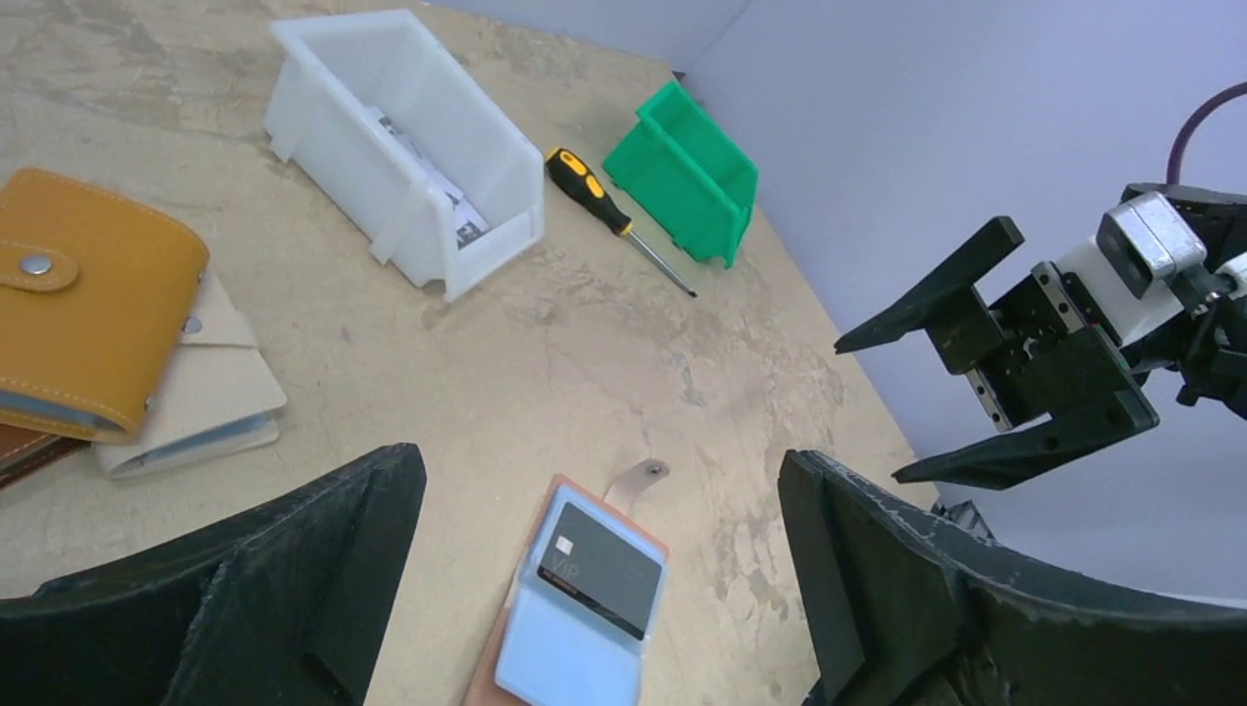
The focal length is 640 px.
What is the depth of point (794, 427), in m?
0.657
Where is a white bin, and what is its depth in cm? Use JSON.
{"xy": [365, 59], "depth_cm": 43.4}
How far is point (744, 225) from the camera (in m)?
0.723
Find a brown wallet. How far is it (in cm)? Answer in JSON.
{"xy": [33, 449], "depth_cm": 25.4}
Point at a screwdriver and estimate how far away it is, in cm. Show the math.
Location: (574, 177)
Endpoints: (550, 153), (695, 298)
Apparent size = sqrt((695 - 550)^2 + (298 - 153)^2) = 205 px
Real size ≈ 20.1 cm
Distance = focal length * real size / apparent size = 640 * 20.1 / 205 = 62.8 cm
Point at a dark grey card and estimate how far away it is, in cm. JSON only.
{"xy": [594, 567], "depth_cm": 40.1}
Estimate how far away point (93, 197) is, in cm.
27.9
